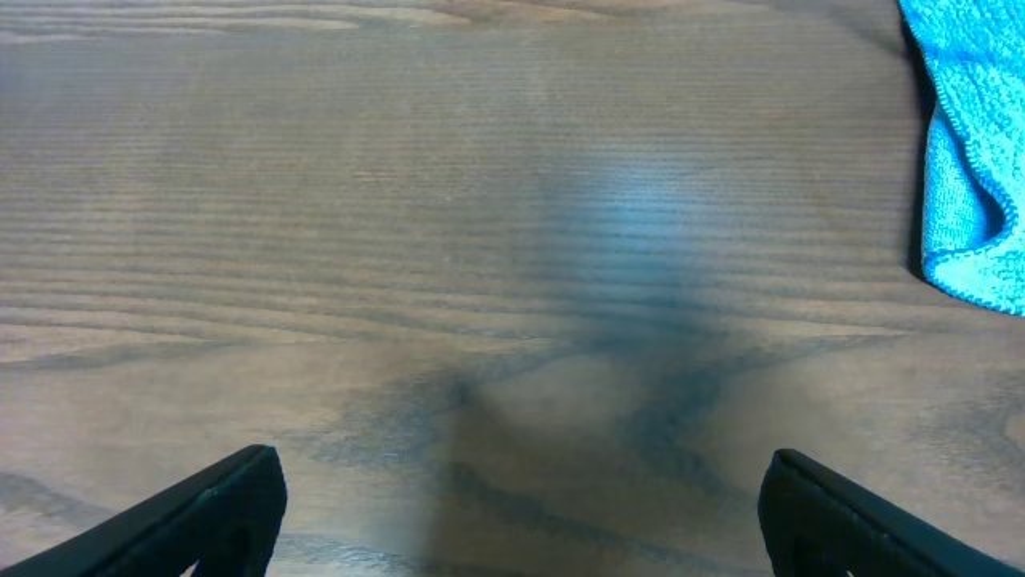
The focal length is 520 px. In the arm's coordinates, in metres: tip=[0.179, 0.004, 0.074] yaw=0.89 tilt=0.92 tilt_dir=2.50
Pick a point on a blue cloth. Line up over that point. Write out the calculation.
Blue cloth: pixel (969, 31)
Going straight down, the gripper lands at: (523, 505)
Offset right in the image ≈ 0.213 m
Offset up in the image ≈ 0.209 m
Image right, in the arm's axes = (cos(yaw), sin(yaw)) = (cos(0.89), sin(0.89)) = (0.629, 0.777)
Image up, in the arm's axes = (-sin(yaw), cos(yaw)) = (-0.777, 0.629)
Move = offset right * image right + offset up * image up = 0.213 * (0.629, 0.777) + 0.209 * (-0.777, 0.629) = (-0.028, 0.297) m
New position = tip + move = (0.179, 0.004) + (-0.028, 0.297) = (0.151, 0.301) m
Length of the move = sqrt((-0.028)^2 + 0.297^2) = 0.298 m
Lined up to begin with (within 0.02 m)? 0.298 >= 0.02, so no
